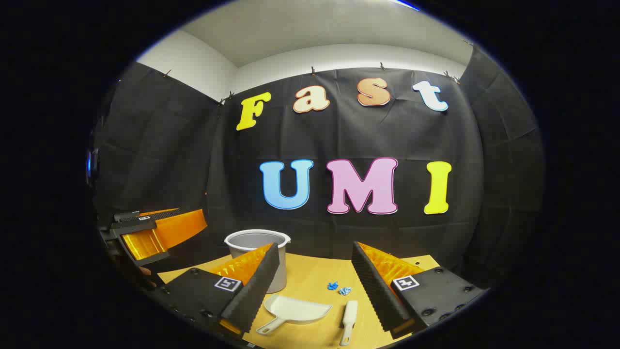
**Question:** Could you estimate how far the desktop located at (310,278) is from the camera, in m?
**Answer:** Roughly 0.524 metres from the viewpoint.

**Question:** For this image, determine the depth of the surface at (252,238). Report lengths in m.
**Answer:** Around 0.531 metres.

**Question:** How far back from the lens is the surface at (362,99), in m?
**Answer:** Somewhere near 0.719 metres.

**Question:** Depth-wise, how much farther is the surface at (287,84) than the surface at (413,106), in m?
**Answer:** The surface at (287,84) is farther by 0.271 metres.

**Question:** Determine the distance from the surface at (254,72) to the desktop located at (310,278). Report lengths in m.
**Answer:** approx 1.783 metres

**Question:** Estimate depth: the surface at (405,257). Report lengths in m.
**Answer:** Approximately 0.587 metres.

